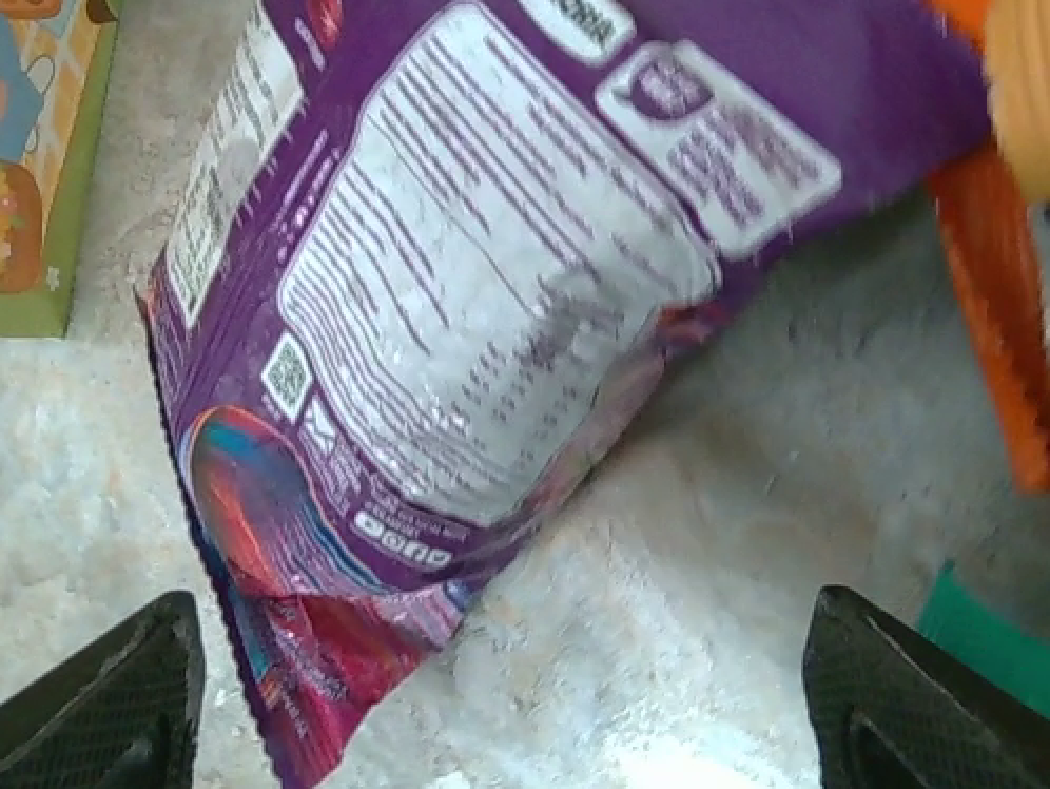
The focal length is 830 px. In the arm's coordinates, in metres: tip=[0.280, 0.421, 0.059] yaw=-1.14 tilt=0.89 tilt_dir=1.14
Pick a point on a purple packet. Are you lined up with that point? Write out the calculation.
Purple packet: pixel (502, 249)
Going straight down, the gripper lands at: (692, 592)
Gap right in the picture ~ -0.002 m
Gap up in the picture ~ 0.047 m
Picture right, in the arm's axes = (cos(yaw), sin(yaw)) = (cos(-1.14), sin(-1.14)) = (0.418, -0.909)
Picture up, in the arm's axes = (-sin(yaw), cos(yaw)) = (0.909, 0.418)
Move = gap right * picture right + gap up * picture up = -0.002 * (0.418, -0.909) + 0.047 * (0.909, 0.418) = (0.042, 0.021) m
Target = tip + move = (0.280, 0.421) + (0.042, 0.021) = (0.322, 0.442) m
Length of the move = sqrt(0.042**2 + 0.021**2) = 0.047 m
Lined up (within 0.02 m)? 0.047 >= 0.02, so no
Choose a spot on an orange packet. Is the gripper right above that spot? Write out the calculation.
Orange packet: pixel (966, 249)
Going straight down, the gripper lands at: (692, 592)
Gap right in the picture ~ 0.047 m
Gap up in the picture ~ 0.042 m
Picture right, in the arm's axes = (cos(yaw), sin(yaw)) = (cos(-1.14), sin(-1.14)) = (0.418, -0.909)
Picture up, in the arm's axes = (-sin(yaw), cos(yaw)) = (0.909, 0.418)
Move = gap right * picture right + gap up * picture up = 0.047 * (0.418, -0.909) + 0.042 * (0.909, 0.418) = (0.058, -0.025) m
Target = tip + move = (0.280, 0.421) + (0.058, -0.025) = (0.338, 0.396) m
Length of the move = sqrt(0.058**2 + (-0.025)**2) = 0.063 m
Lined up (within 0.02 m)? 0.063 >= 0.02, so no
